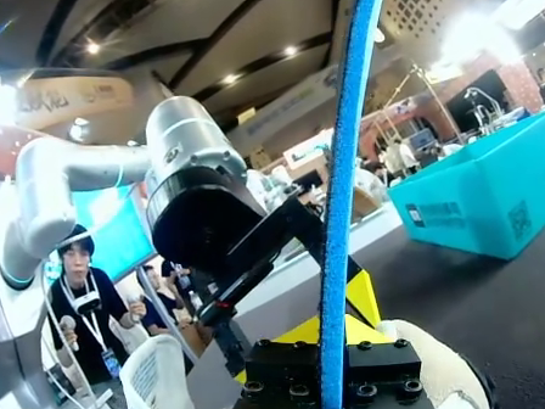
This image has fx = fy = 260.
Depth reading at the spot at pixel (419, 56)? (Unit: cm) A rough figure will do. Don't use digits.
Four hundred sixty-six centimetres
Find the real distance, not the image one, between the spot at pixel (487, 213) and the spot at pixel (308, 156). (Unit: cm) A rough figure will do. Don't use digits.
Six hundred forty-five centimetres
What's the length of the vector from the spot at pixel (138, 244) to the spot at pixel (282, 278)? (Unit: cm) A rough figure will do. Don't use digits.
Eighty-eight centimetres
